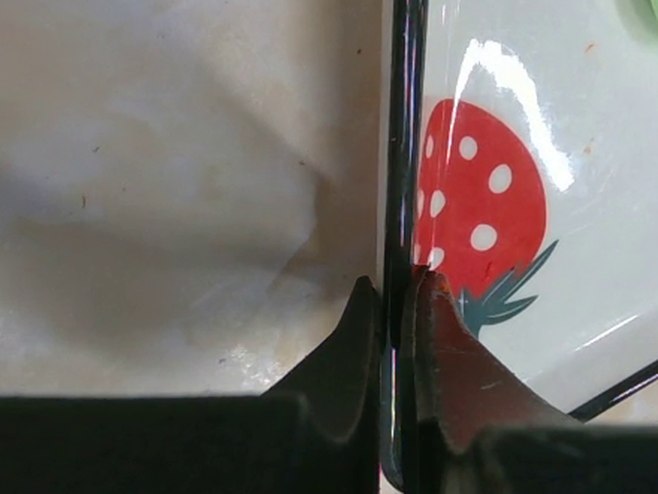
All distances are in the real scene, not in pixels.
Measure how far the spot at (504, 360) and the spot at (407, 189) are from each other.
around 9.0 centimetres
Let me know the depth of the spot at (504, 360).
around 20.1 centimetres
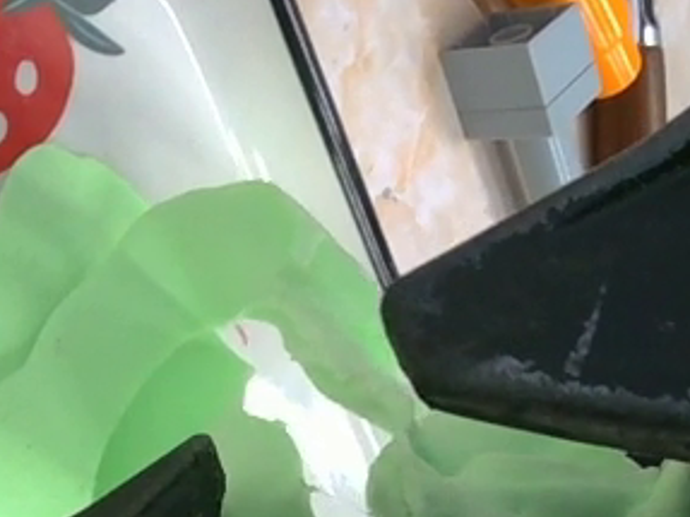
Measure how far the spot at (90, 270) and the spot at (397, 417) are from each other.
around 9.2 centimetres
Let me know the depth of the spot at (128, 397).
around 21.7 centimetres
